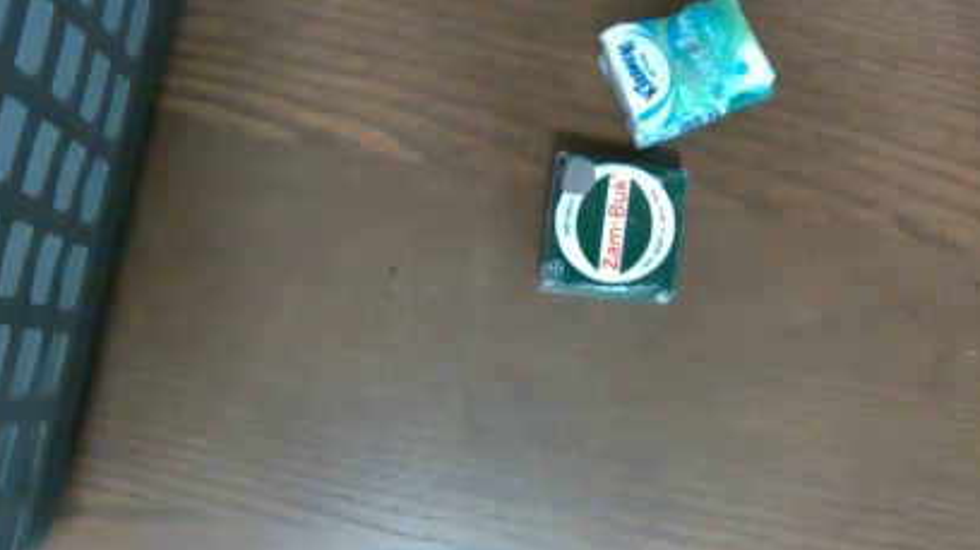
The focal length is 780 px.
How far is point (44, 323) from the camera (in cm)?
29.6
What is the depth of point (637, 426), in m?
0.381
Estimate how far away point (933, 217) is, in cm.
40.3
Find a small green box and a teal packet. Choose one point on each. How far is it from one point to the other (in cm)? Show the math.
Small green box: pixel (620, 198), depth ≈ 36.2 cm
Teal packet: pixel (683, 63), depth ≈ 35.8 cm
Offset in the image plane ≈ 6.8 cm
Depth offset = 36.2 - 35.8 = 0.4 cm
Distance = sqrt(offset in the image plane^2 + depth offset^2) = sqrt(6.8^2 + 0.4^2) = 6.8 cm
